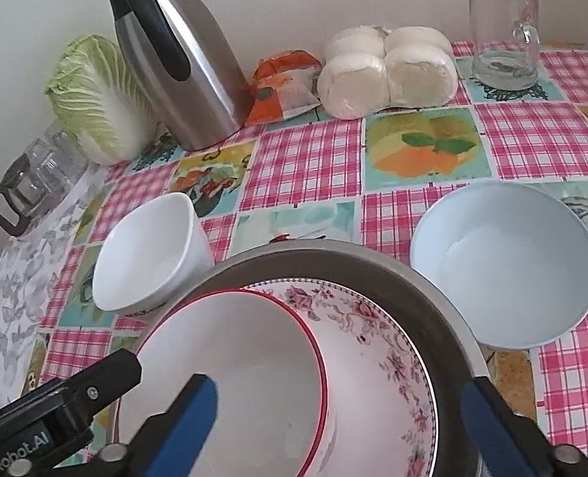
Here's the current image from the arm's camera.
Checking: how far is the spot at pixel (454, 260) from my camera right now, in inches?
roughly 8.5 inches

What is the distance between the camera and the spot at pixel (470, 401), in inches?
roughly 3.4 inches

What distance is the spot at pixel (124, 367) from the camera at, in inches?
roughly 5.7 inches

What's the z-distance of the spot at pixel (442, 62) from the camera, in inches?
roughly 12.2 inches

